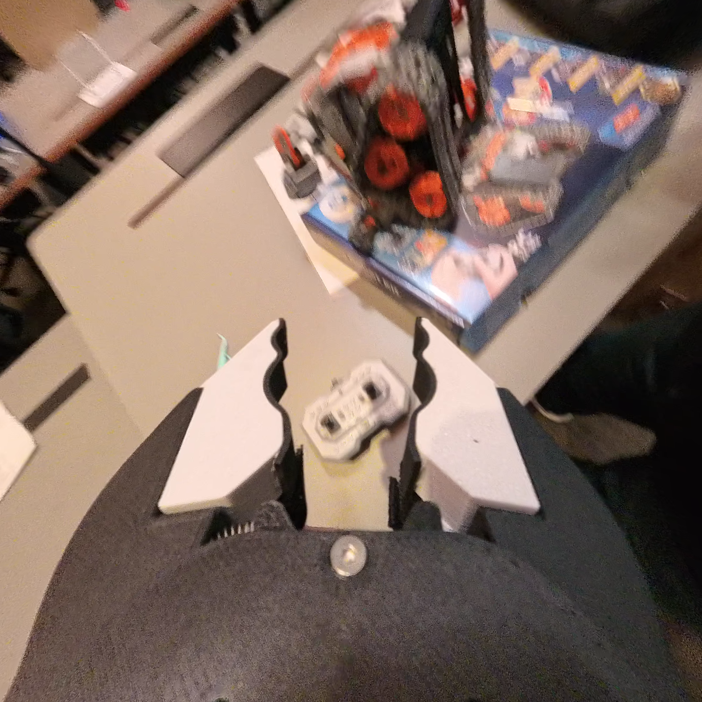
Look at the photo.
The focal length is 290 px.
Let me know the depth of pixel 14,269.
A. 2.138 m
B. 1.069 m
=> A
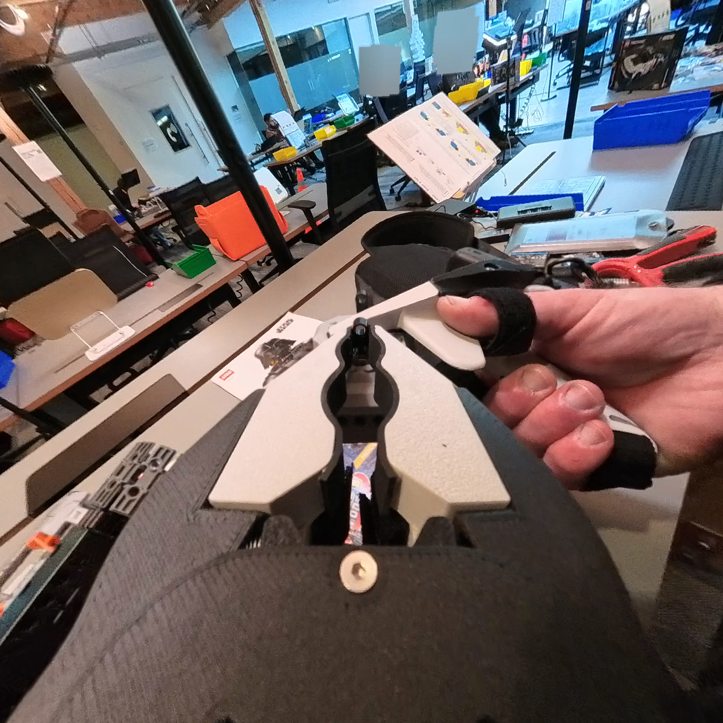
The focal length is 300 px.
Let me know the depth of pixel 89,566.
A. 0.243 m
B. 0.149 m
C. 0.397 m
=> B
